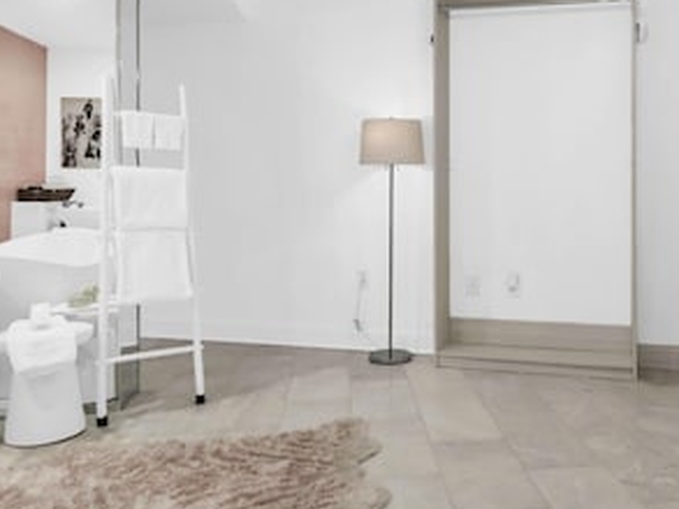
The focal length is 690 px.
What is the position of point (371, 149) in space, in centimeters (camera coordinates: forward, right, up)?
(396, 20, 61)

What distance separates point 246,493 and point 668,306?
8.37 ft

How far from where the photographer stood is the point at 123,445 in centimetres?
302

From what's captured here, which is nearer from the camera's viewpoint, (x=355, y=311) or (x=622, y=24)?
(x=622, y=24)

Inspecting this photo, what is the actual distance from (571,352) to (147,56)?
132 inches

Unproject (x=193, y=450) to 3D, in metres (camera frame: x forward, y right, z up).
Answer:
(2.90, -0.54, -0.74)

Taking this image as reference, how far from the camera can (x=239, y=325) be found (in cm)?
481

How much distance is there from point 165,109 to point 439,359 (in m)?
2.56

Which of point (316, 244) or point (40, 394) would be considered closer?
point (40, 394)

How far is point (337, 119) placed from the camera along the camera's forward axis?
443 cm

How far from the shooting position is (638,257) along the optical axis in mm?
3710

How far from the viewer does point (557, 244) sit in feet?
13.1

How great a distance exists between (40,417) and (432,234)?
2209 millimetres

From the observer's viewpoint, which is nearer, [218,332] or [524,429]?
[524,429]

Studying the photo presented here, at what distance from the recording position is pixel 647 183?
12.2 ft

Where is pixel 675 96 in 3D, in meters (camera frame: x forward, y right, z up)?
(3.62, 1.89, 0.89)

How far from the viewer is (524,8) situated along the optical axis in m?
3.88

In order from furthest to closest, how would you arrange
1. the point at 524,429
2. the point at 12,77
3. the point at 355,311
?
the point at 355,311 → the point at 12,77 → the point at 524,429

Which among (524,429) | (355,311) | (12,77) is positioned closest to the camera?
(524,429)

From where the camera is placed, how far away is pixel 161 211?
349cm

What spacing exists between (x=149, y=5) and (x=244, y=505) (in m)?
3.17

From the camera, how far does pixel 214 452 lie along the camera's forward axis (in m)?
2.87

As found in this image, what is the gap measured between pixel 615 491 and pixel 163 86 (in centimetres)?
381
